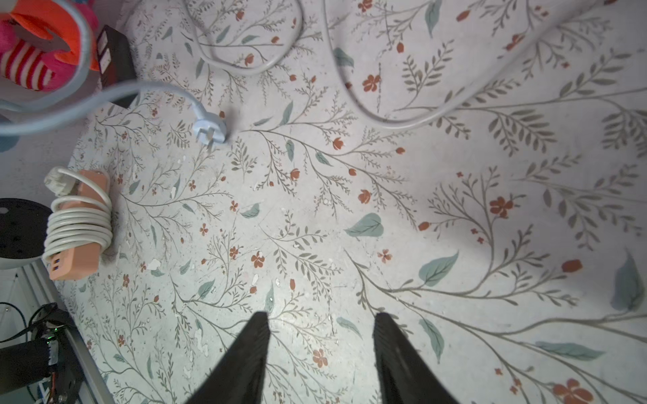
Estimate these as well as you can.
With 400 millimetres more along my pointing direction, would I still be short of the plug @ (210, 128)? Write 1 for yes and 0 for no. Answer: 0
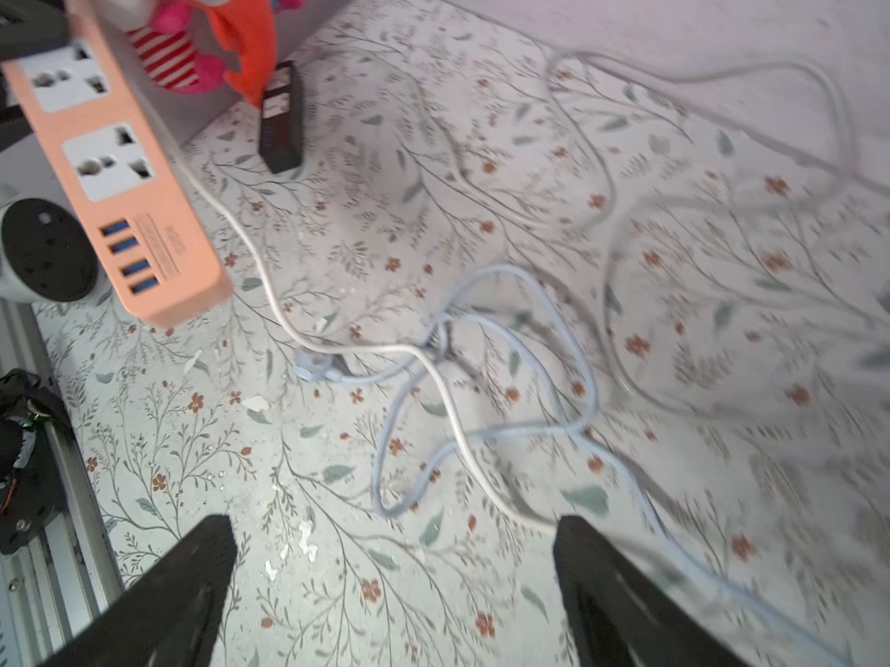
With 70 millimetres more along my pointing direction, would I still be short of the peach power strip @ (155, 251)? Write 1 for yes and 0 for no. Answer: 1
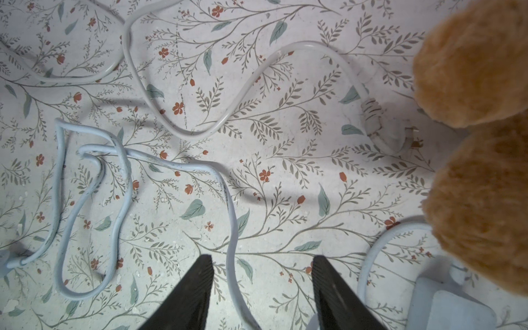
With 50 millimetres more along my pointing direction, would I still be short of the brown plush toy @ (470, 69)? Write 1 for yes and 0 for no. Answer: 0
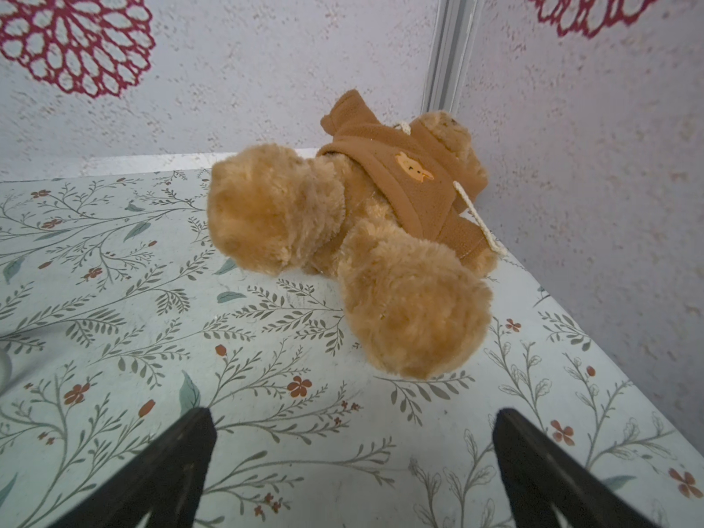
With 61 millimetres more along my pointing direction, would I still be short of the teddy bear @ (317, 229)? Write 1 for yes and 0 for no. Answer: 1
